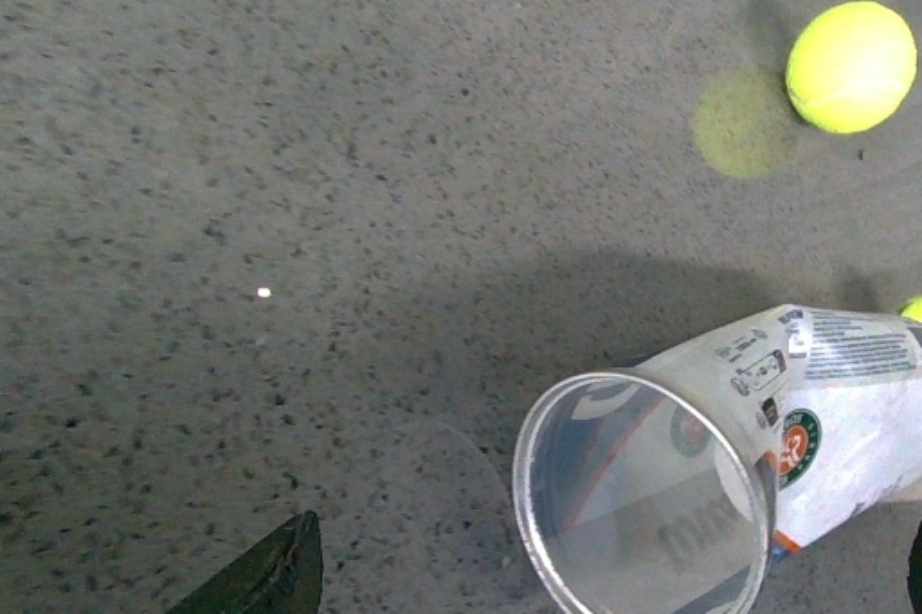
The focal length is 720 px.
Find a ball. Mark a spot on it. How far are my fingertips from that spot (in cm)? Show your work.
Where the fingertips would meet: pixel (606, 545), depth ~ 10.2 cm
Ball: pixel (850, 76), depth ~ 37.6 cm
Ahead = object depth - fingertip depth = 37.6 - 10.2 = 27.4 cm
Right of the fingertips ~ 15.3 cm
Down from the fingertips ~ -18.9 cm
Total distance = sqrt(ahead**2 + right**2 + down**2) = sqrt(27.4**2 + 15.3**2 + (-18.9)**2) = 36.6 cm
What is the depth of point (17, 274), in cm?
13.5
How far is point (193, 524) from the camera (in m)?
0.148
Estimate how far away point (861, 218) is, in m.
0.479
